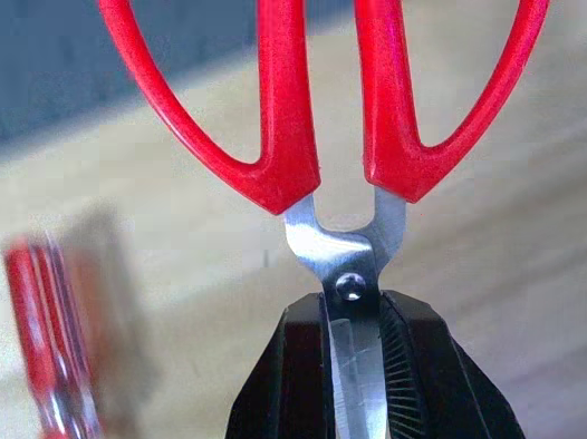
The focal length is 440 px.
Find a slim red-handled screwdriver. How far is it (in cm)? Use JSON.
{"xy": [55, 334], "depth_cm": 17.6}
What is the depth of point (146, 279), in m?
0.186
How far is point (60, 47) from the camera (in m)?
0.201
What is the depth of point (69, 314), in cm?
18.2
